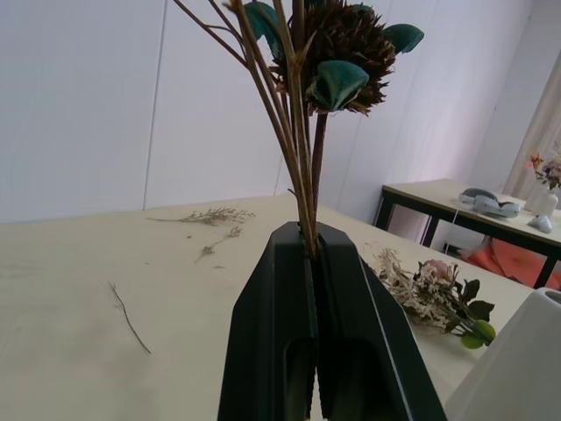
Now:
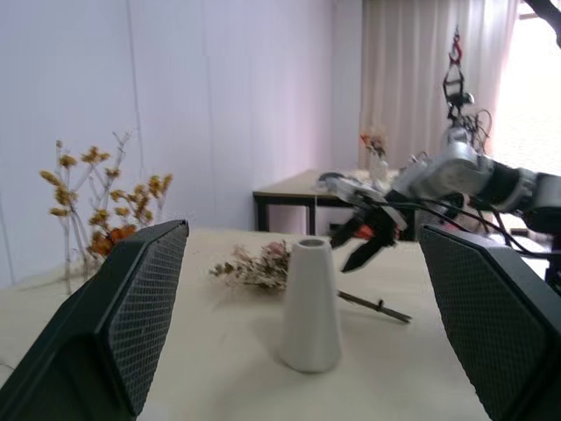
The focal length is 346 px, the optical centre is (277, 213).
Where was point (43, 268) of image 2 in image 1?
[171, 203]
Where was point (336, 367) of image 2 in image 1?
out of view
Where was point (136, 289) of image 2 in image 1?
on the gripper
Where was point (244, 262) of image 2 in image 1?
[395, 273]
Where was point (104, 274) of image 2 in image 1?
on the gripper
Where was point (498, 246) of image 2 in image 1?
out of view
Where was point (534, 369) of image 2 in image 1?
on the gripper
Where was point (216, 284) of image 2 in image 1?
hidden
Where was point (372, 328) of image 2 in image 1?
out of view
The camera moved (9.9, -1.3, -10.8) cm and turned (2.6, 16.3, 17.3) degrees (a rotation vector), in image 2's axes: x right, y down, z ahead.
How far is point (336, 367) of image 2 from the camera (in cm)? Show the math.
Match in image 1: out of view, so can't triangulate
Estimated depth: about 39.0 cm
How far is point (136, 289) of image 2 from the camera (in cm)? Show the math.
Match in image 1: it moves with the camera, so can't triangulate
Estimated depth: about 6.8 cm
